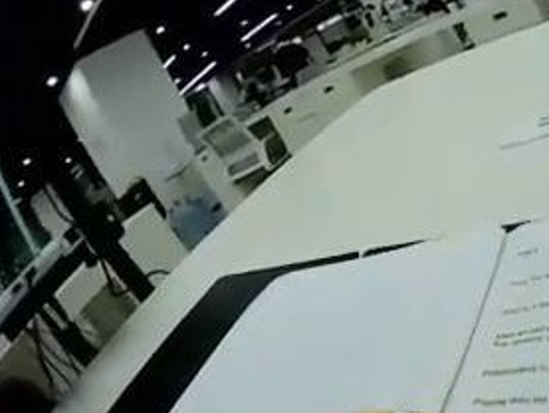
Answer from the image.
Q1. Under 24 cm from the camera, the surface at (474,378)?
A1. yep

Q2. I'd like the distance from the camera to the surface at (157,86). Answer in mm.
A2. approximately 4841 mm

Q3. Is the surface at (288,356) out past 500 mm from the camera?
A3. nope

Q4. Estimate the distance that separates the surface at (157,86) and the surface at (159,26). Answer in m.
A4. approximately 1.003 m

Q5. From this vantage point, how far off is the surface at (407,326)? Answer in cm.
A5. approximately 16.8 cm

